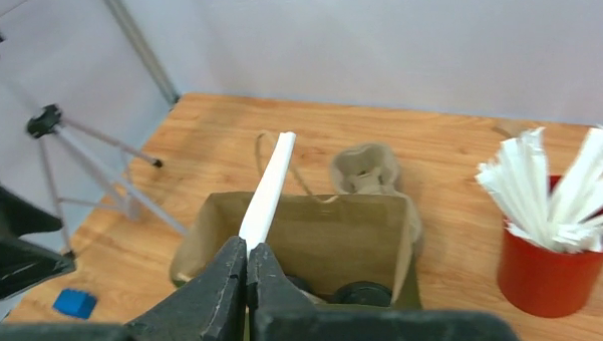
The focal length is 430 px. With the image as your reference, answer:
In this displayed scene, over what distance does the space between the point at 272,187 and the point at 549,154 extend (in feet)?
2.207

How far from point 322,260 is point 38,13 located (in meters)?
0.745

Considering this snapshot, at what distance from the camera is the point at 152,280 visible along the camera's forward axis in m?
0.747

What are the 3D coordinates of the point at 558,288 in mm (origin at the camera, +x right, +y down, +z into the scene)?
(284, 132, 493)

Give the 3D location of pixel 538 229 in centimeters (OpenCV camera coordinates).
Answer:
(26.0, 6.6, 49.2)

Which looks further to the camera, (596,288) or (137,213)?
(137,213)

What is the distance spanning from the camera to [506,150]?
476mm

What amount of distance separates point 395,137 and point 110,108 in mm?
659

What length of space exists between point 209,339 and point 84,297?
0.782 m

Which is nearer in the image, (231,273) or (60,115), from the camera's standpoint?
(231,273)

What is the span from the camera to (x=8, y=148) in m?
0.801

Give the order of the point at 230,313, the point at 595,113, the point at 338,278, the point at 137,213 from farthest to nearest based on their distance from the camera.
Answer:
the point at 137,213 → the point at 595,113 → the point at 338,278 → the point at 230,313

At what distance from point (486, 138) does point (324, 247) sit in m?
0.418

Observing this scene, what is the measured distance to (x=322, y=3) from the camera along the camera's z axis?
769mm

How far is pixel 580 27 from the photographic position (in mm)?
634

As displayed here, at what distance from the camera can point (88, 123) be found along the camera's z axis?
95.3 centimetres

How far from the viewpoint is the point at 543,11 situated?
0.638 m

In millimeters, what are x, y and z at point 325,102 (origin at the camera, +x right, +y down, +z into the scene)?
(50, -145, 946)

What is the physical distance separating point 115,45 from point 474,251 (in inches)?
34.20

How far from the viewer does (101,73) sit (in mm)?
965

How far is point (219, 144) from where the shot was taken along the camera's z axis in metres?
0.950

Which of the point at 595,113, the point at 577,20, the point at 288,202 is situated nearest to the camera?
the point at 288,202
